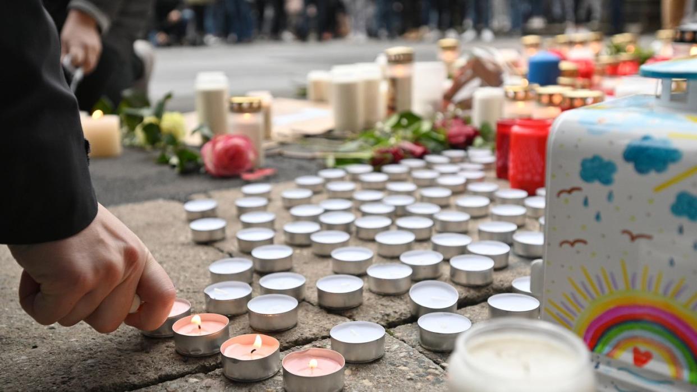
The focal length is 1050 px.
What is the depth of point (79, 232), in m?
0.627
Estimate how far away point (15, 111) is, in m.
0.601
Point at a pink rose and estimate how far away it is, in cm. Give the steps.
Position in the image: (228, 155)
Opposite edges: (203, 158), (256, 152)
Size in pixels = sqrt((256 - 203)^2 + (158 - 152)^2) = 53 px
Actual size: about 6.4 cm
Depth = focal length * actual size / size in pixels = 1050 * 6.4 / 53 = 126.8 cm
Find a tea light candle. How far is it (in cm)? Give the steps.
Position in the image: (250, 357)
Opposite edges: (221, 360), (280, 354)
Size in pixels = sqrt((280 - 221)^2 + (360 - 354)^2) = 59 px
Actual size: about 3.9 cm
Depth = focal length * actual size / size in pixels = 1050 * 3.9 / 59 = 69.4 cm
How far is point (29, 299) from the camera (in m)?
0.657
